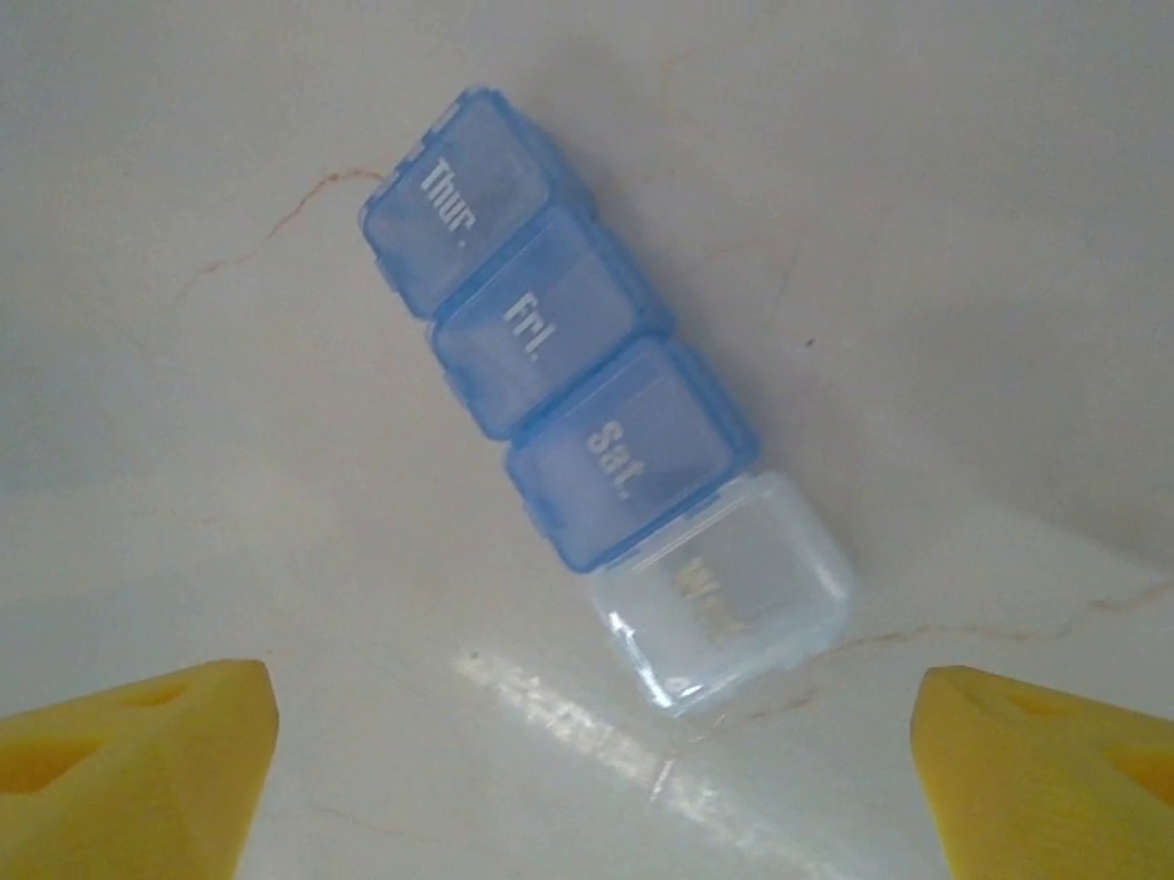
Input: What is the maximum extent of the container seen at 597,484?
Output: 5 inches.
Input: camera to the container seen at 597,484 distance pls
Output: 5 inches.
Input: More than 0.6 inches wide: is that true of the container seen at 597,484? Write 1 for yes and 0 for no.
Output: 1
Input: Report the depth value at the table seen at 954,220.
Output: 5 inches.
